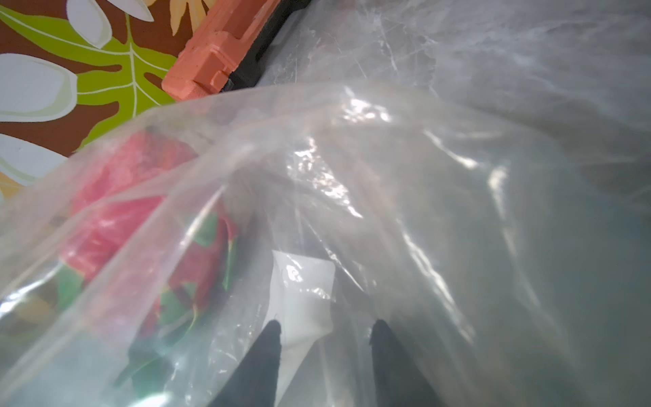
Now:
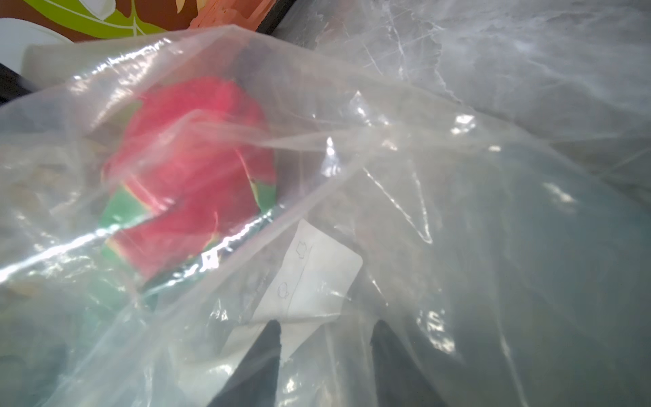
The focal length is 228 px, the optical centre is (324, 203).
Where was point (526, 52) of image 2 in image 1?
[526, 66]
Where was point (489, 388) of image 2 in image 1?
out of view
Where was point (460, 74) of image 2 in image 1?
[457, 91]
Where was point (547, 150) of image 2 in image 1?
[555, 175]
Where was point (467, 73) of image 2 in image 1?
[463, 89]
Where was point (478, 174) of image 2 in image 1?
[481, 203]
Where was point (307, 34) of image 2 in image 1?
[299, 50]
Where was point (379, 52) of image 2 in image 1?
[372, 68]
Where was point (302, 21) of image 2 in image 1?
[294, 38]
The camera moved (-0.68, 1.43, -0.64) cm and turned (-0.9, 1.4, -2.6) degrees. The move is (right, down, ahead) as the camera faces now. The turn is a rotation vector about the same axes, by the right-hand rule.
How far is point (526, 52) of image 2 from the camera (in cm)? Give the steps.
Match in image 1: (526, 66)
Lens distortion: small, but non-square pixels can throw off triangulation
Estimated depth ≈ 12.2 cm
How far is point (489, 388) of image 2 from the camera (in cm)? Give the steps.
Match in image 1: out of view, so can't triangulate
Estimated depth ≈ 8.2 cm
